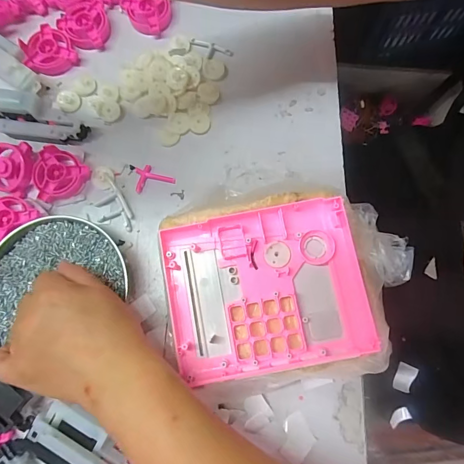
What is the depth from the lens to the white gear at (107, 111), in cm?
36.4
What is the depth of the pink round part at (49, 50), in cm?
37.0
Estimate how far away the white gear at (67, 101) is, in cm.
36.7
